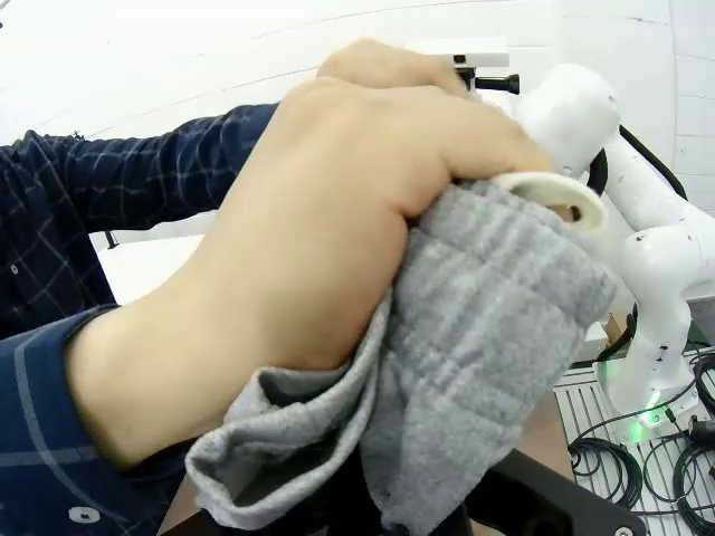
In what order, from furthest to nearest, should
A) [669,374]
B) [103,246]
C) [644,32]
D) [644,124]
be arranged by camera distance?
[103,246] → [644,124] → [644,32] → [669,374]

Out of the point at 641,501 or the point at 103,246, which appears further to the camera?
the point at 103,246

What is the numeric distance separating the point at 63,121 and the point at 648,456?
2765 mm

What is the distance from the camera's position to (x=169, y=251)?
1395mm

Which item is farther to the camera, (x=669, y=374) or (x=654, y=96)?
(x=654, y=96)

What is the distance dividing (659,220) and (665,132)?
133.3cm

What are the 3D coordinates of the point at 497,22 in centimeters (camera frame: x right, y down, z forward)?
(55.3, -97.7, 129.5)

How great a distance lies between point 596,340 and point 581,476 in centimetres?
109.7

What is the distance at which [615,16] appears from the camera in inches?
44.95

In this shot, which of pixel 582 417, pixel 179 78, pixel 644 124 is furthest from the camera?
pixel 179 78

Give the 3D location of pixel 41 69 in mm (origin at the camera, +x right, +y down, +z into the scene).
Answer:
(-1788, -1160, 1574)

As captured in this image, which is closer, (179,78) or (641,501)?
(641,501)

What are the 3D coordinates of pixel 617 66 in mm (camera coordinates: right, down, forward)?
(1069, -847, 1249)

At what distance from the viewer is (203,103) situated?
1614 millimetres

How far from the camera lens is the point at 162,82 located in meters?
1.580

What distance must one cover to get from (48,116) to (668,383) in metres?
2.865

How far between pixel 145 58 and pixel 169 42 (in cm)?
15.1

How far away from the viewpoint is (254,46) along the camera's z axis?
1470 mm

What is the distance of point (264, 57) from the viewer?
1.492 metres

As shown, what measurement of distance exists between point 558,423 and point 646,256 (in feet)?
0.938

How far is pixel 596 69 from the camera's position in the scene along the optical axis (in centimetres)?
128.5

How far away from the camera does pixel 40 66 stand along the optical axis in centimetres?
156.4

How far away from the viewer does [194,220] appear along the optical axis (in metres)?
1.898
